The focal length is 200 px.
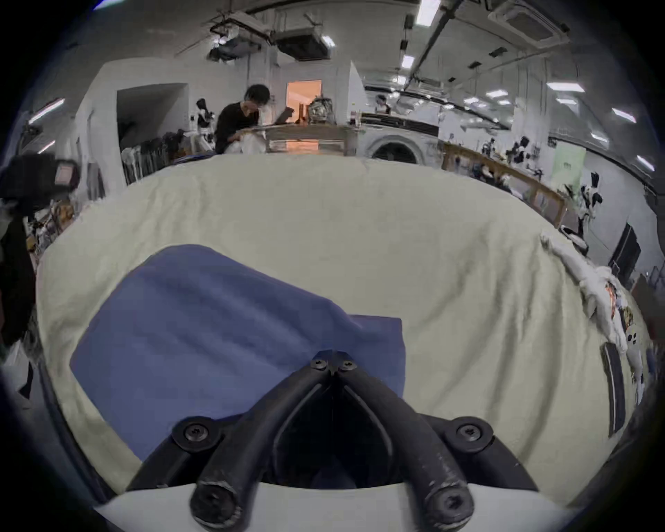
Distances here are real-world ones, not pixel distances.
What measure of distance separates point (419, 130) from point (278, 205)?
134.5cm

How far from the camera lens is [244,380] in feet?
0.35

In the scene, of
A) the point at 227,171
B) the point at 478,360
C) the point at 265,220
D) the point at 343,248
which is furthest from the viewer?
the point at 227,171

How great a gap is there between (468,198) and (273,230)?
0.51 metres

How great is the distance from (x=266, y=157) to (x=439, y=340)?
2.811ft

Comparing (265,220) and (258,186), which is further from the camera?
(258,186)

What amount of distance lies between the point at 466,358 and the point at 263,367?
0.518 ft

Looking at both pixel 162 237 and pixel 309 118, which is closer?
pixel 162 237

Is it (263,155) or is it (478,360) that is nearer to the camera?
(478,360)

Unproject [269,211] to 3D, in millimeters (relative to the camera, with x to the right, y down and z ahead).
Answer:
(-100, -87, 295)

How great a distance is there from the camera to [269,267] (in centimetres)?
20.1

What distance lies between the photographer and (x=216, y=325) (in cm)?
12.7

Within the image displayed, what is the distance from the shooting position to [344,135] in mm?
1361

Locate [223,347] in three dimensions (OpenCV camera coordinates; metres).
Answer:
(-0.078, 0.058, 0.119)

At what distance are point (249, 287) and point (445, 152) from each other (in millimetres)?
1652

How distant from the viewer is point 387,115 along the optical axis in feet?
3.54

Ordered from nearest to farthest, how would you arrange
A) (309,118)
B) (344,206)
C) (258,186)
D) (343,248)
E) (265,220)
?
(343,248), (265,220), (344,206), (258,186), (309,118)

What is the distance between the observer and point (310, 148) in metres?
1.66

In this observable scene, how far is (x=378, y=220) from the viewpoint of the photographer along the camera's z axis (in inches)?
11.28

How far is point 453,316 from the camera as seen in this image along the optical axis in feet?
0.52

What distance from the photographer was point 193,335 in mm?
120

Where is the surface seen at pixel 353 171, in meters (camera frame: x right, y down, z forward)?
(0.059, -0.270, 0.518)

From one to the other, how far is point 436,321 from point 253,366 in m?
0.15
